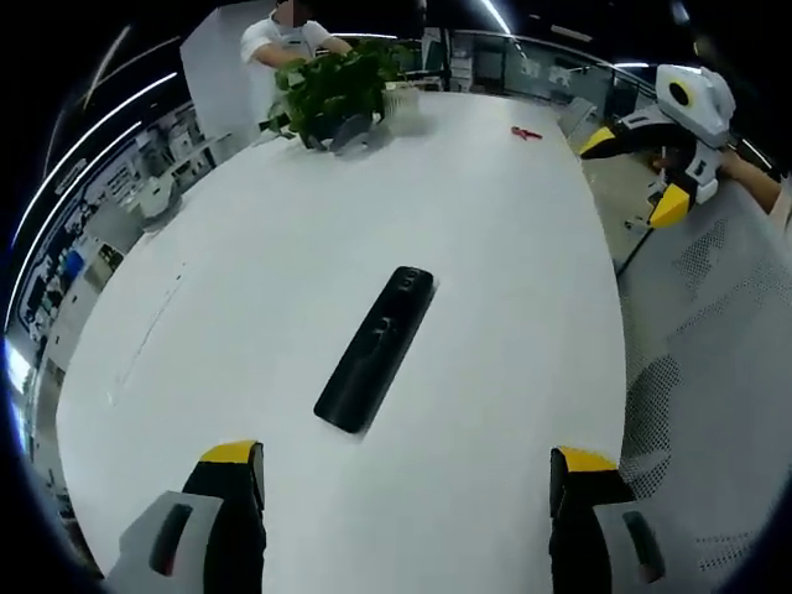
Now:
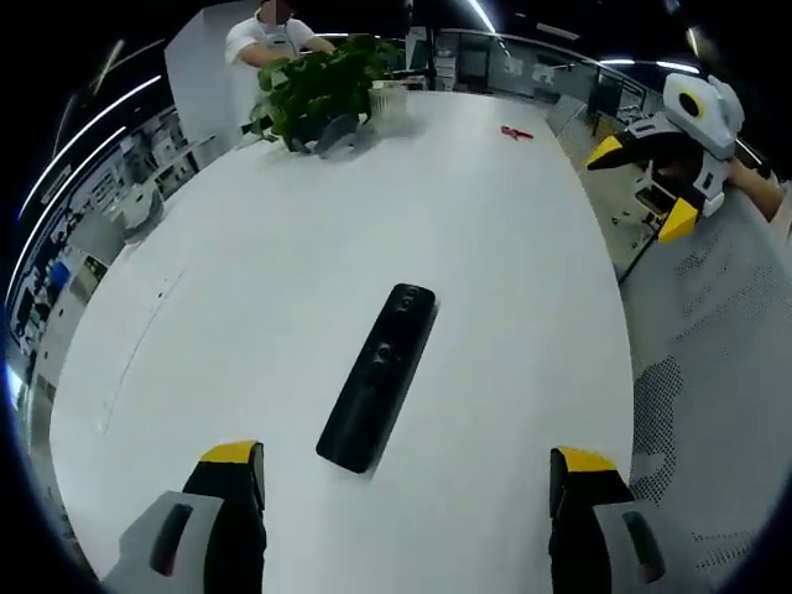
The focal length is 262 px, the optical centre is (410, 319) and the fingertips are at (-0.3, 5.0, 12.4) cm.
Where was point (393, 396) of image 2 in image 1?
[389, 365]
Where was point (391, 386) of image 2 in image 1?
[388, 355]
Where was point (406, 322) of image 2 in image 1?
[405, 300]
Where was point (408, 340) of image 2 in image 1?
[406, 316]
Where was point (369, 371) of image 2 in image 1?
[368, 341]
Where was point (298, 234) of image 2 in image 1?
[311, 224]
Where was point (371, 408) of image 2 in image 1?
[368, 373]
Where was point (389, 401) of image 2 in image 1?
[384, 368]
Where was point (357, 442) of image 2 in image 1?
[352, 404]
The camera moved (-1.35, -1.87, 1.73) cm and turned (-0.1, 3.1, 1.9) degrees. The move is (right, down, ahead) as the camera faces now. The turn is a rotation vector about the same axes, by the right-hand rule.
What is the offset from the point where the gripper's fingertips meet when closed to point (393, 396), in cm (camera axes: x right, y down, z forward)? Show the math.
Match in image 1: (389, 365)
Lens distortion: too large to triangulate
Depth by eye ~ 17.3 cm
Right of the camera = (x - centre x) * depth / focal length = (393 - 410) * 17.3 / 262 = -1.1 cm
Down from the camera = (y - centre y) * depth / focal length = (396 - 319) * 17.3 / 262 = 5.1 cm
Offset = (right, down, depth) - fingertips = (-1.1, 5.1, 17.3) - (-0.3, 5.0, 12.4) = (-0.8, 0.1, 4.9) cm
Is that point where the fingertips would close? no
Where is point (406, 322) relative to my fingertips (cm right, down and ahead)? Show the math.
Match in image 1: (405, 300)
Lens distortion: small
With the camera's turn undone = (405, 300) rotated by (0.1, -3.1, -1.9) degrees = (390, 300)
Shift in y = 300 - 322 = -22 px
Pixels from centre = 300 - 319 = -19 px
Depth = (focal length * move down - pixels from centre * move ahead) / shift = (262 * (-1.87) - (-19) * 1.73) / (-22) = (-489.94 - (-32.87)) / (-22) = -457.07 / (-22) = 20.8 cm
Right of the camera = (x - centre x) * depth / focal length = (406 - 410) * 20.8 / 262 = -0.3 cm
Down from the camera = (y - centre y) * depth / focal length = (322 - 319) * 20.8 / 262 = 0.2 cm
Offset = (right, down, depth) - fingertips = (-0.3, 0.2, 20.8) - (-0.3, 5.0, 12.4) = (0.0, -4.8, 8.4) cm
Is that point where the fingertips would close? no
